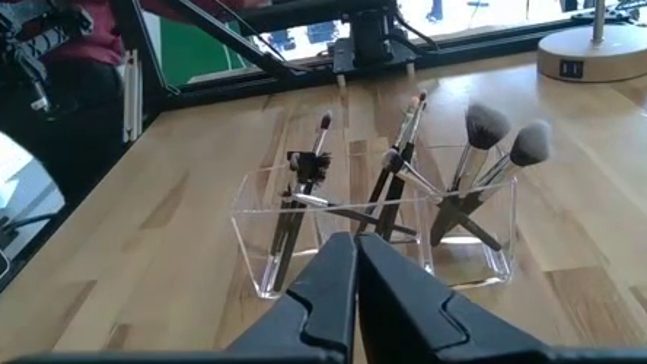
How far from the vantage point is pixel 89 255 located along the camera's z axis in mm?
442

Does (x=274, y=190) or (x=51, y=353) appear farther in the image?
(x=274, y=190)

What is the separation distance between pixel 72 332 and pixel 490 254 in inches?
12.53

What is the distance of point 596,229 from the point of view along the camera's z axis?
350 millimetres

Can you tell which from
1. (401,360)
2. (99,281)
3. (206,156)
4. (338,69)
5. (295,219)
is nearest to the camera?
(401,360)

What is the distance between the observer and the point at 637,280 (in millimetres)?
302

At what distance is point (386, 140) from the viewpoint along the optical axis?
53.7 cm

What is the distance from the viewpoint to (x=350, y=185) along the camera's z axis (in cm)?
46.6

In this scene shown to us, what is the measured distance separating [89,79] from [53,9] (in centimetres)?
11.7

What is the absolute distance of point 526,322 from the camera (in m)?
0.291

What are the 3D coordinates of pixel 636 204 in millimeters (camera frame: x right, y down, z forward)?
(241, 17, 365)

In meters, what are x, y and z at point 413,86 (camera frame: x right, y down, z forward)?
(0.126, -0.135, 0.665)

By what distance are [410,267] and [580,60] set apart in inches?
22.92

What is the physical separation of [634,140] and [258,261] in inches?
14.31

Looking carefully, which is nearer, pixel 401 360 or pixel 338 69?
pixel 401 360

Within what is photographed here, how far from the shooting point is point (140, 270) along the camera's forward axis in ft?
1.342

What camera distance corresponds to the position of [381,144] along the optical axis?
529mm

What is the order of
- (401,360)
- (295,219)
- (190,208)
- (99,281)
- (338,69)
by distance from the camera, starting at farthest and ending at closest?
(338,69), (190,208), (99,281), (295,219), (401,360)

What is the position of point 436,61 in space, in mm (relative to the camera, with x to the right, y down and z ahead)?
(173, -185, 723)

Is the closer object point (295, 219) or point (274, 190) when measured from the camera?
point (295, 219)

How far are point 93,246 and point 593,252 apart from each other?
1.409 feet

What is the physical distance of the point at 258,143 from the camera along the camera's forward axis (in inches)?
23.33

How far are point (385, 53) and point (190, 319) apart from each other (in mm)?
512
